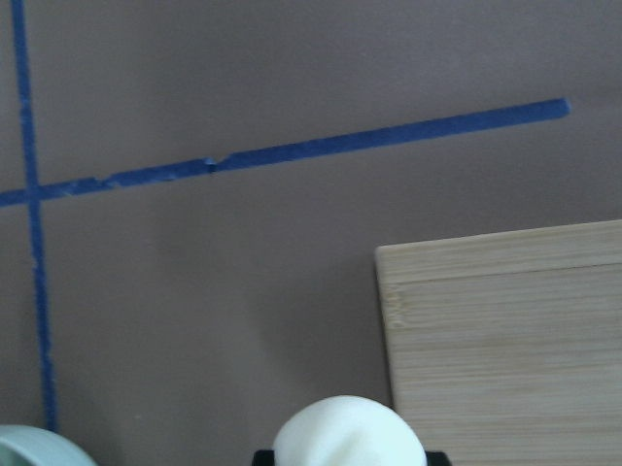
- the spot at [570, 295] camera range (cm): 21.1
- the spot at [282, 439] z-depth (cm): 15.0
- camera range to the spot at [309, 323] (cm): 25.5
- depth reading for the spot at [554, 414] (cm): 21.0
